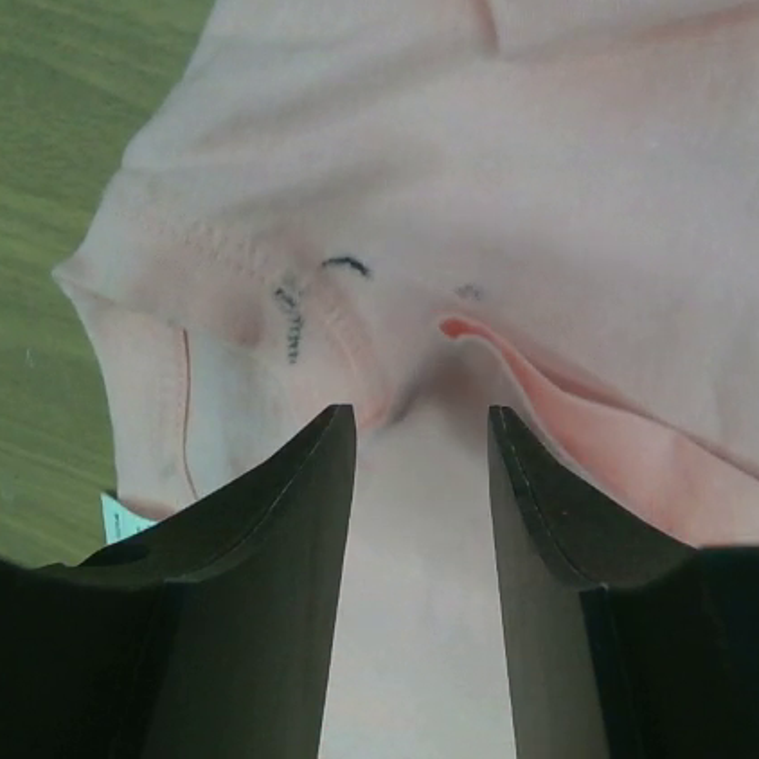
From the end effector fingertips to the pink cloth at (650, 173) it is 7 cm.
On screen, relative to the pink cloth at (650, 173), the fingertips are lower.
